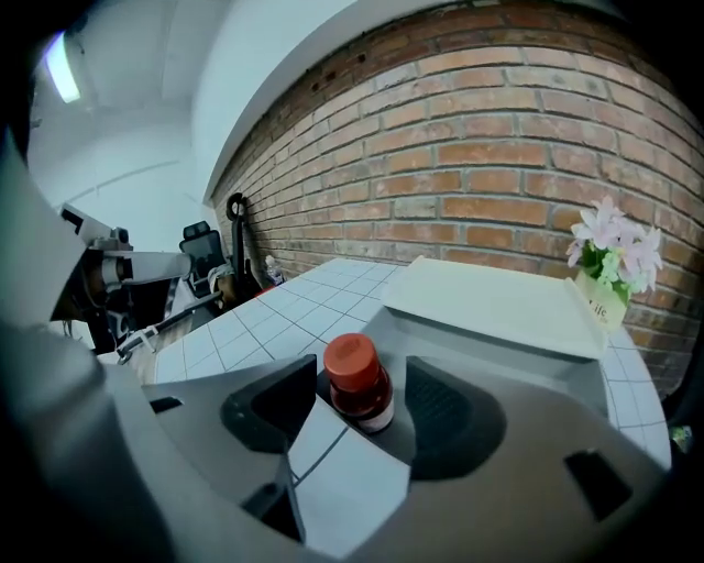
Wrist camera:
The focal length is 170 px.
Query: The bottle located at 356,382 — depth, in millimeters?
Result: Around 78 millimeters.
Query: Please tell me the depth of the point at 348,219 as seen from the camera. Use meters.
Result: Around 0.522 meters.
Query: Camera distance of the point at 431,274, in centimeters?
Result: Around 21.9 centimeters.
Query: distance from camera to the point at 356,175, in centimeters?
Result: Around 43.7 centimeters.
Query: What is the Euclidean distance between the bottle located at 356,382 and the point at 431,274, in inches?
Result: Around 7.3 inches.
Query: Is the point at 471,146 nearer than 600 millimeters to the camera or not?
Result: Yes.
